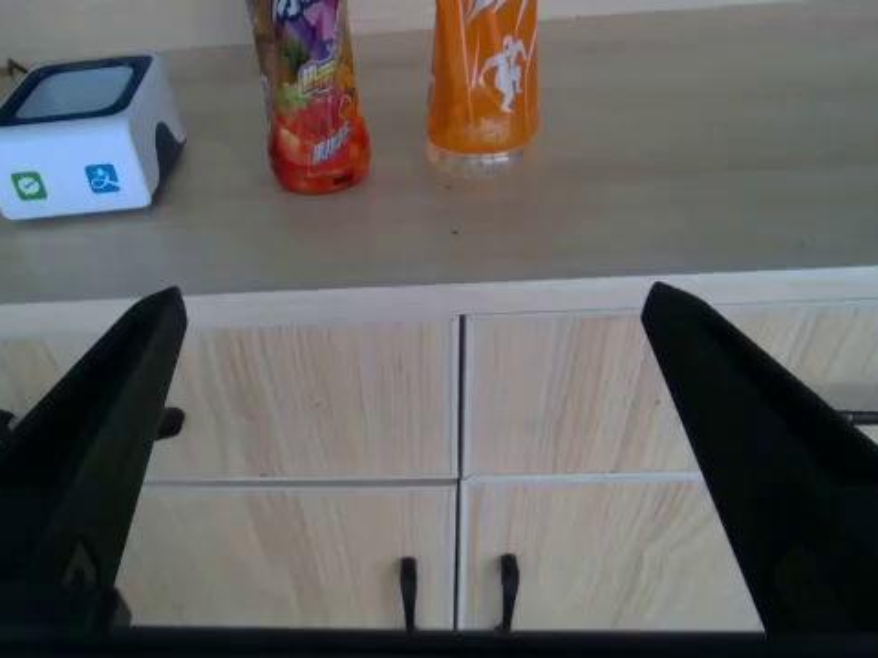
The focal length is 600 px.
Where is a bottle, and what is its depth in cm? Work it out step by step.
Position in the image: (483, 90)
Edges: (432, 88), (536, 88)
Size in pixels = 536 - 432 = 104 px
True size ~ 5.9 cm
Distance = focal length * true size / size in pixels = 600 * 5.9 / 104 = 34.0 cm
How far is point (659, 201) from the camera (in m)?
0.33
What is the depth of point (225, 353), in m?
0.32
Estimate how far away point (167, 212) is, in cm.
35.8
